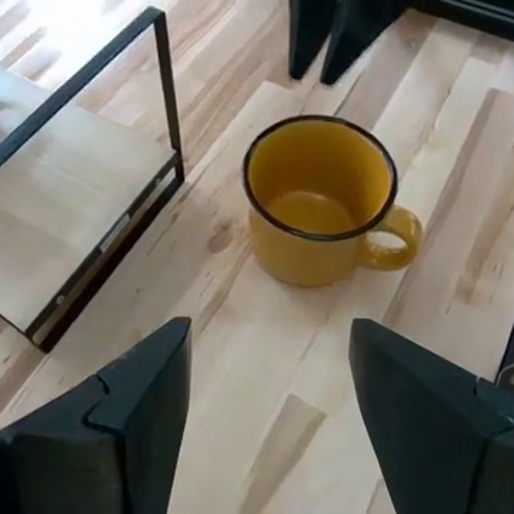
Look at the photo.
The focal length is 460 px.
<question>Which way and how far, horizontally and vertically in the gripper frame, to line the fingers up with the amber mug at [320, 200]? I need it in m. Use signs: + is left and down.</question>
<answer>[-0.061, 0.034]</answer>
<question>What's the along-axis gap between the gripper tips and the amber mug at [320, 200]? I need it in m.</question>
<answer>0.304</answer>
